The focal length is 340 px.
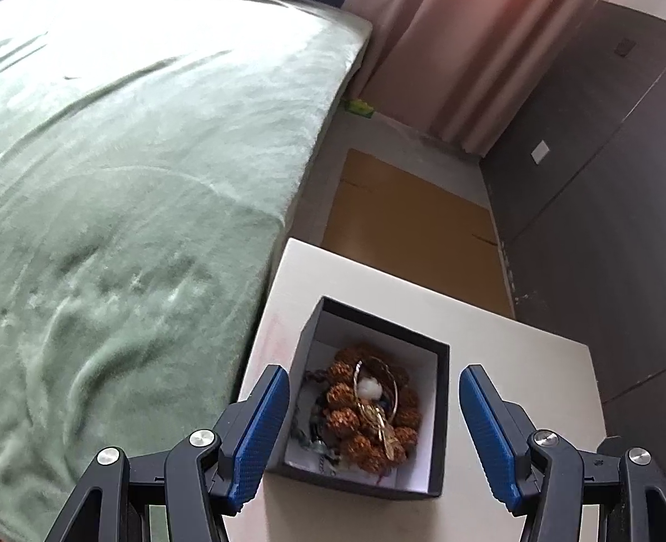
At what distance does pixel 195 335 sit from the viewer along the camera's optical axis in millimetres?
242

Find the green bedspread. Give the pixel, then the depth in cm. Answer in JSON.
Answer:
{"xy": [109, 185], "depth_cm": 29.0}

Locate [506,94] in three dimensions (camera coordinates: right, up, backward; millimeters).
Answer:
(772, 825, -1283)

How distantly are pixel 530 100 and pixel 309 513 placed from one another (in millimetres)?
1756

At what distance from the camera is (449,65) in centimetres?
123.9

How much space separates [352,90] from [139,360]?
1.554 meters

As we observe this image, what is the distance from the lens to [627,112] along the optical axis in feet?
2.311

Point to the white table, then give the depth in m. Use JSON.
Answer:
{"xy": [526, 356], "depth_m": 0.341}

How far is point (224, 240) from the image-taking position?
0.992 ft

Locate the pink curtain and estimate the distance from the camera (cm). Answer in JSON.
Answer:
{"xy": [458, 17], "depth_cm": 106.1}

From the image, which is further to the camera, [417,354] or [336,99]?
[336,99]

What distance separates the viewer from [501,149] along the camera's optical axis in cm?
146.0

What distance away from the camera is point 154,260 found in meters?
0.264

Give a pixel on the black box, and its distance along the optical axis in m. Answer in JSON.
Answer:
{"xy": [438, 423], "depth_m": 0.208}

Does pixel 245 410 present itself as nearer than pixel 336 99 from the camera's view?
Yes

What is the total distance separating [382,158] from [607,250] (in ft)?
3.018

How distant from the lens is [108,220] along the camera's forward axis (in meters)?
0.267

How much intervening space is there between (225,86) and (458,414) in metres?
0.552

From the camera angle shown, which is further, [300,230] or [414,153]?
[414,153]

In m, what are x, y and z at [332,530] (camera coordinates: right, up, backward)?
(-0.006, -0.176, -0.186)

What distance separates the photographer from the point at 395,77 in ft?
4.469

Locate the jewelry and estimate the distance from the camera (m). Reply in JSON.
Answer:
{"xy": [369, 415], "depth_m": 0.204}
